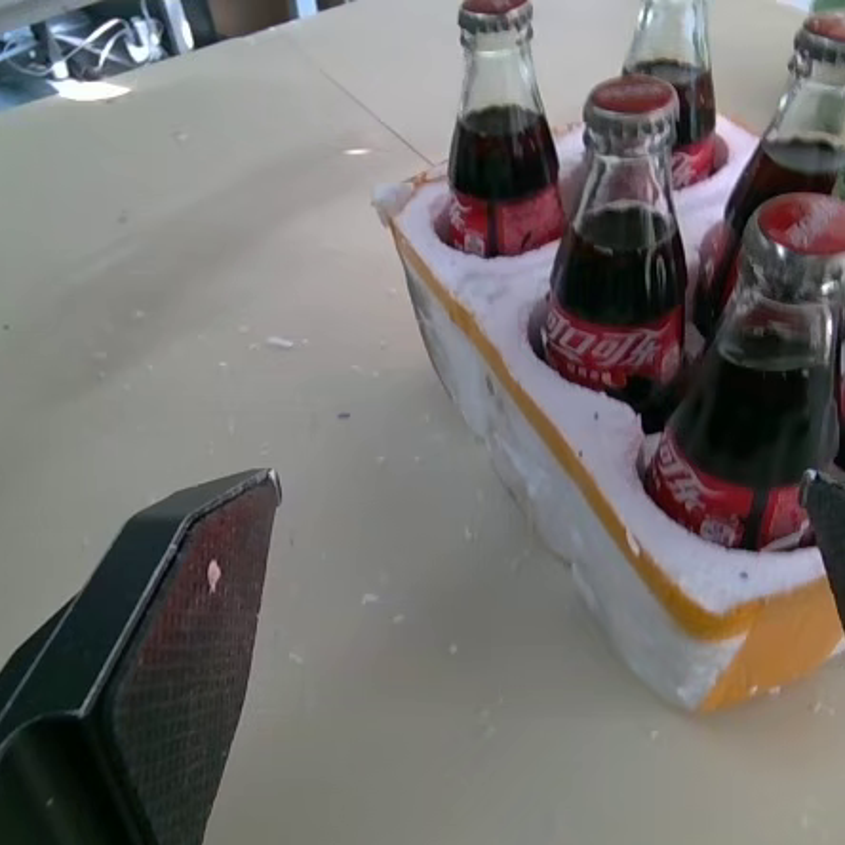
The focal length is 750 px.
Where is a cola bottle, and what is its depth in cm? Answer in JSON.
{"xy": [617, 303], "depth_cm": 24.6}
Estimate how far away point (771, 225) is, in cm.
18.0
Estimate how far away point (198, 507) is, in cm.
8.0
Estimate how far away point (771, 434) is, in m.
0.197
